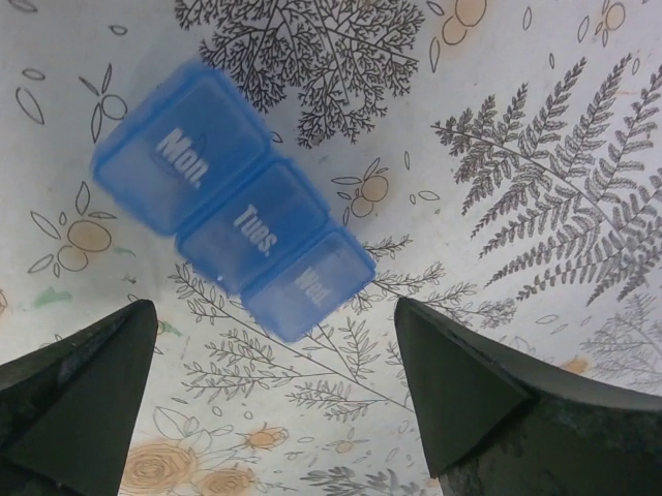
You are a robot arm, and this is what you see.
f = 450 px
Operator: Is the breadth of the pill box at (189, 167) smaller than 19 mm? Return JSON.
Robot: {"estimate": false}
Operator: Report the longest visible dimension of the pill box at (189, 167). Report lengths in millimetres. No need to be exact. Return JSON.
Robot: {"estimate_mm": 85}
